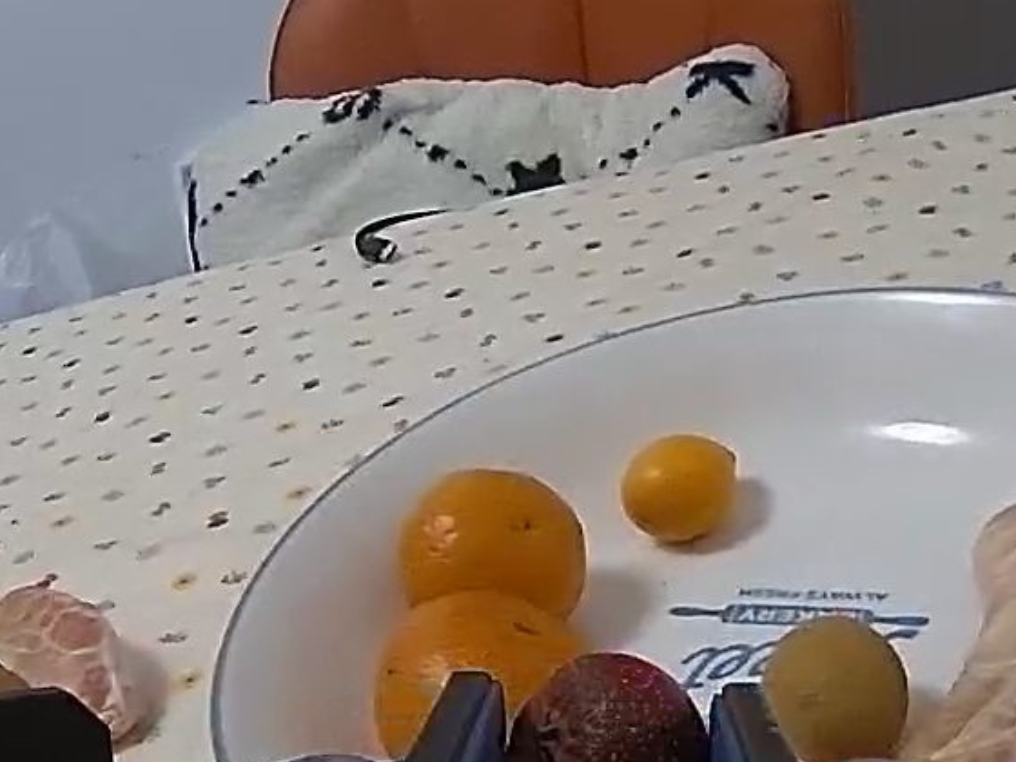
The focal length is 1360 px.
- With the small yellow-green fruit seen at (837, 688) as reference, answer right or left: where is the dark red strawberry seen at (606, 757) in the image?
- left
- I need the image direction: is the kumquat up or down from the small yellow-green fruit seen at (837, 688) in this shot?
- up
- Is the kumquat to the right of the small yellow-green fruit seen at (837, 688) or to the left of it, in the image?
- left
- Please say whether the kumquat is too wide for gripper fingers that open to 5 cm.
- no
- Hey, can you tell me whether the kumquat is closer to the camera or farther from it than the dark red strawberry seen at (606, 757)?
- farther
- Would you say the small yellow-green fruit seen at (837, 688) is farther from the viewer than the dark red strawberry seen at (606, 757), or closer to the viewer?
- farther
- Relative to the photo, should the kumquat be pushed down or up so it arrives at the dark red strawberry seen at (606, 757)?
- down
